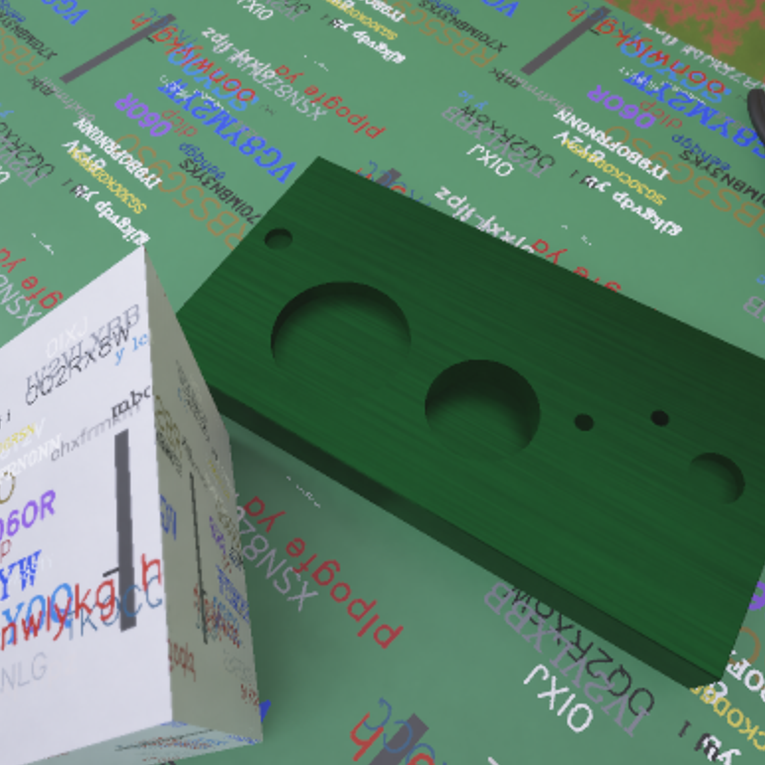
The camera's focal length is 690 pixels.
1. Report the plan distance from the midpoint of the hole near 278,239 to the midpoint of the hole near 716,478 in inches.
7.0 in.
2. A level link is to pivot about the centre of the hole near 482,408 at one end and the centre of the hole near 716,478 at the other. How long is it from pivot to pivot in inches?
3.0 in.
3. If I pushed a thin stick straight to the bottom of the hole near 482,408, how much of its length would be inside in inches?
0.6 in.
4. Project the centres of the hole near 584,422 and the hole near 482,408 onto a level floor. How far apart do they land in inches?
1.3 in.
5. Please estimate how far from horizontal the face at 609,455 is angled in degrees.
0 deg.
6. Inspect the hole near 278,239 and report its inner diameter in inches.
0.4 in.
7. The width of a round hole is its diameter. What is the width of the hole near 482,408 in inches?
1.5 in.
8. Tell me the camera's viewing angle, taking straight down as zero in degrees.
30 deg.
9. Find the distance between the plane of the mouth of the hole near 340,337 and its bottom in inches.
0.3 in.
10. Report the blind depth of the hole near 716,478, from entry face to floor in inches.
0.2 in.
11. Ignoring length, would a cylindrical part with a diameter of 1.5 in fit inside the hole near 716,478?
Nope.
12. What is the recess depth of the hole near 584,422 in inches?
0.2 in.
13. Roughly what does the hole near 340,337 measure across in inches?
2.0 in.
